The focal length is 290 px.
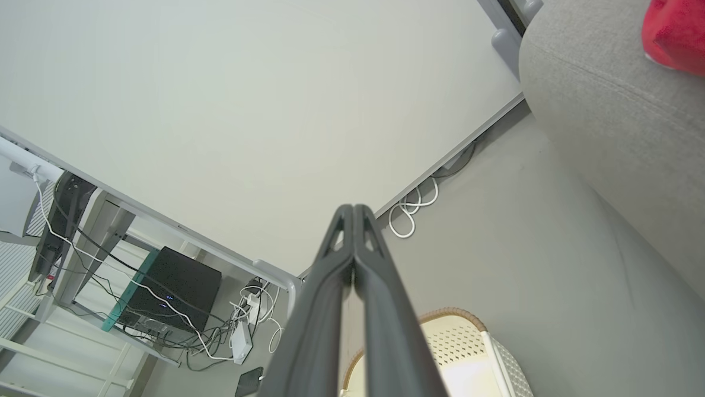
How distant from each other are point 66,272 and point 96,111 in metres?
0.732

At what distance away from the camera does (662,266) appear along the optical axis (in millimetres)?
389

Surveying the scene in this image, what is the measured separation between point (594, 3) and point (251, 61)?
596mm

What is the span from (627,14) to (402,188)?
0.641 metres

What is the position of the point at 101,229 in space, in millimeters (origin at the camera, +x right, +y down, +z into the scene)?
(-852, 105, 958)

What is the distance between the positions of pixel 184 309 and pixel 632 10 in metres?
2.181

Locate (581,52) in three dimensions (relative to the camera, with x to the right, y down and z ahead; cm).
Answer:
(22.2, -14.1, 26.7)

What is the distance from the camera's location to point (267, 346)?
1.145 metres

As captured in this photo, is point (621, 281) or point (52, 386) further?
point (52, 386)

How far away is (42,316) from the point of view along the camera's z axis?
1.084 meters

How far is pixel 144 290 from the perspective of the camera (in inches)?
65.88

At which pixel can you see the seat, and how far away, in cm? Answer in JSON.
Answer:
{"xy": [619, 129], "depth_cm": 22.9}

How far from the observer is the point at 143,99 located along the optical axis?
66.6cm

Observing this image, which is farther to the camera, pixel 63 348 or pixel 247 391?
pixel 63 348

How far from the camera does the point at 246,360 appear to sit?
1213 mm

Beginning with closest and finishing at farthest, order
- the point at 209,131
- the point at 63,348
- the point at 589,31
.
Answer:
the point at 589,31
the point at 209,131
the point at 63,348

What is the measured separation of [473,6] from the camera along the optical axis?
1.910 feet

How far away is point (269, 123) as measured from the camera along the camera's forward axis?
2.347ft
